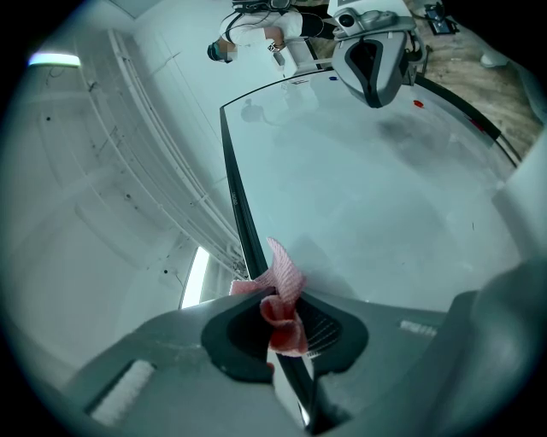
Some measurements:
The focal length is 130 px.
Judging from the image, how far is the point at [196, 294] from the point at [210, 294]?
1) 7.5 ft 2) 3.8 ft 3) 1.9 ft 4) 0.9 ft
Answer:
2) 3.8 ft
The point at [196, 294] is how far from the camera?
1) 3.5 ft 2) 6.5 ft 3) 1.9 ft 4) 12.0 ft
Answer:
1) 3.5 ft
Which is more close to camera, the point at [228, 241] or the point at [176, 270]?
1) the point at [228, 241] 2) the point at [176, 270]
Answer:
2) the point at [176, 270]
Okay, the point at [168, 201] versus the point at [216, 241]: which one's closer to the camera?
1) the point at [216, 241] 2) the point at [168, 201]
Answer:
2) the point at [168, 201]
the depth at the point at [210, 294]?
1) 21.3 ft 2) 6.5 ft 3) 11.8 ft
Answer:
2) 6.5 ft
How far back from the lens is the point at [220, 231]?
1) 13.0 ft 2) 8.3 ft
Answer:
2) 8.3 ft
